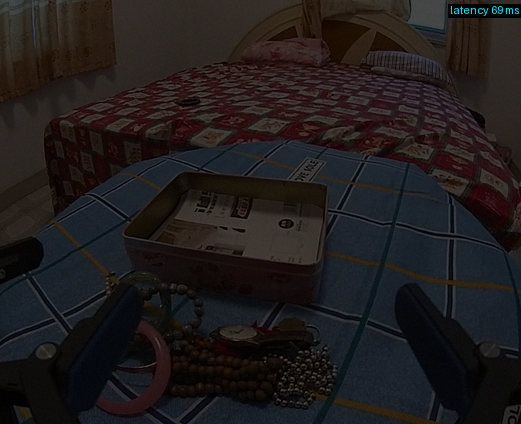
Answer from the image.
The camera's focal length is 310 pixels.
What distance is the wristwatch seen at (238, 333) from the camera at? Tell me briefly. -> Roughly 23 cm.
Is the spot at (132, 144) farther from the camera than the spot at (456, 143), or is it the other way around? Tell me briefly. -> The spot at (132, 144) is the farther one.
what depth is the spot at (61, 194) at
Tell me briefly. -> The depth is 120 cm.
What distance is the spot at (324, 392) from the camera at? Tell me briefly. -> It's roughly 19 cm from the lens.
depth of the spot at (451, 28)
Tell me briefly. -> 158 cm.
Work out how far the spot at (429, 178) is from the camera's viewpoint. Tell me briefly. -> About 44 cm from the camera.
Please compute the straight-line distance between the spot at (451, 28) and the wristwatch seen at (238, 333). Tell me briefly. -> Somewhere around 241 cm.
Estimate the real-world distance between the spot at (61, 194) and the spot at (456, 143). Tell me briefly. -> I get 154 cm.
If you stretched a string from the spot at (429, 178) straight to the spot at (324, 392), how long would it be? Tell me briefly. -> Around 39 cm, point to point.
